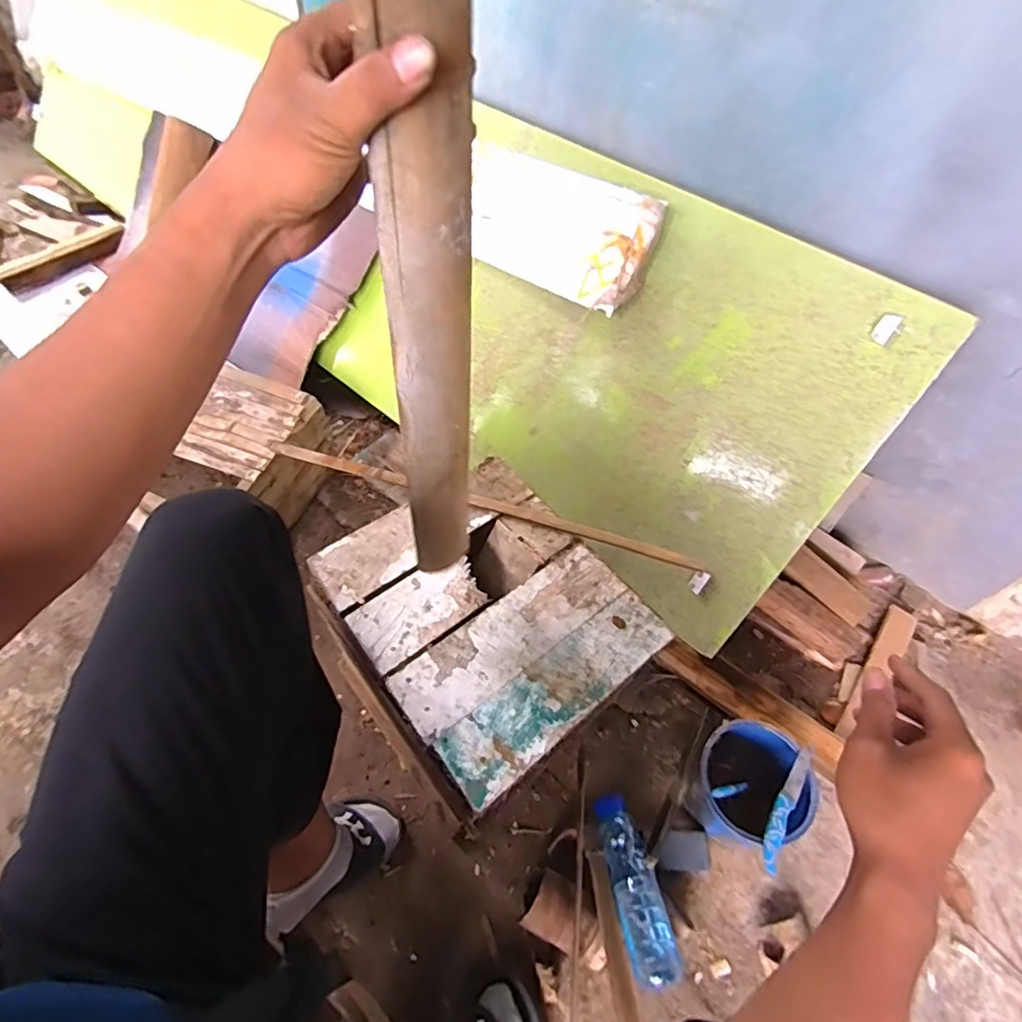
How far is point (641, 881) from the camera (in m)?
0.710
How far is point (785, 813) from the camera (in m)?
0.745
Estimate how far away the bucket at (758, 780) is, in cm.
81.3
